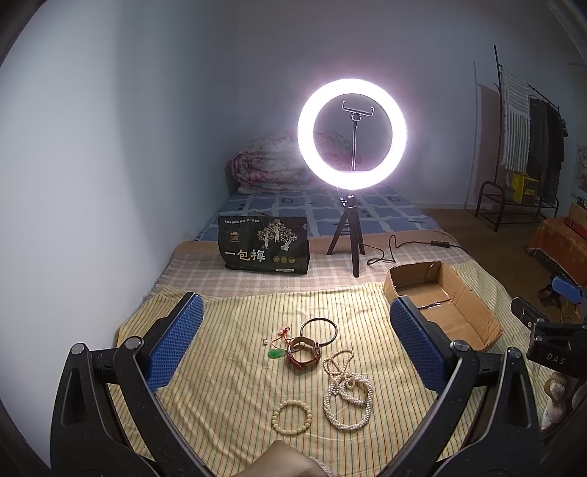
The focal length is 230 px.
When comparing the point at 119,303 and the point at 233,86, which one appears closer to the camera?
the point at 119,303

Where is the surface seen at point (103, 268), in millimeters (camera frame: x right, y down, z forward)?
(-395, 77, 341)

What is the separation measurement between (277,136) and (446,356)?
1.329m

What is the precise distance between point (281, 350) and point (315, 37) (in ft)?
6.256

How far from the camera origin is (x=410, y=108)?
150.4 centimetres

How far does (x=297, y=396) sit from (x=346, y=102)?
0.574 metres

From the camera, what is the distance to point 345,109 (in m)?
0.437

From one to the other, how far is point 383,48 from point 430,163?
3.591 ft

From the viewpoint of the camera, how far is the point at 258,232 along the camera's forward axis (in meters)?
0.568

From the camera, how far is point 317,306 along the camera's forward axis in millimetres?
467

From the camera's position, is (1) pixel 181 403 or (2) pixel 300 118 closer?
(1) pixel 181 403

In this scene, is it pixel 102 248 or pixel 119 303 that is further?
pixel 119 303

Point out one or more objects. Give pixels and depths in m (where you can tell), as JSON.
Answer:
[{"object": "cream bead bracelet", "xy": [291, 417]}, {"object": "brown leather bracelet", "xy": [303, 354]}, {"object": "lit ring light", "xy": [352, 133]}, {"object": "long pearl necklace", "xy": [347, 390]}, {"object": "red cord", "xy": [275, 353]}, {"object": "rolled quilt", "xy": [271, 165], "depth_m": 1.233}]

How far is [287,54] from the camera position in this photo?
1310mm

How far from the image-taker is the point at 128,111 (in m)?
0.383

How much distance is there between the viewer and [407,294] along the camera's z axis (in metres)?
0.463

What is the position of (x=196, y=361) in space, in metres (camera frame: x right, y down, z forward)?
(-0.177, 0.235, 0.332)

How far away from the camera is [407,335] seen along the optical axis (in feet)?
0.281
